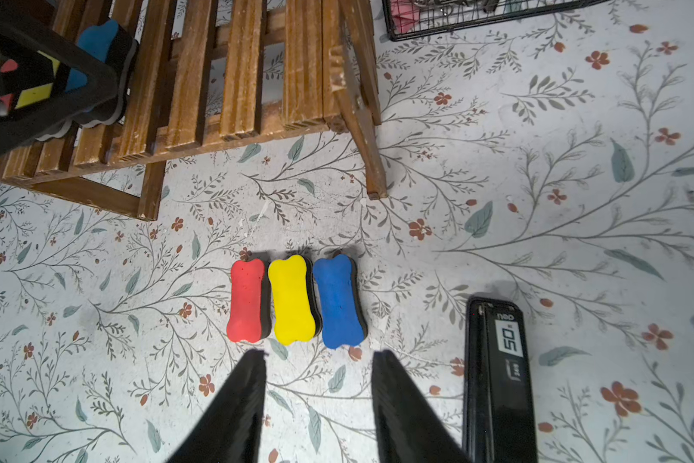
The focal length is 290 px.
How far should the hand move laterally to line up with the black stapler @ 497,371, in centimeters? 11.3 centimeters to the right
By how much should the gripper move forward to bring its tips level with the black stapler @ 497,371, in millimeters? 59 millimeters
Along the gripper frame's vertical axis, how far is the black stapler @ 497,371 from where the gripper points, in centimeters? 8.8 centimeters down
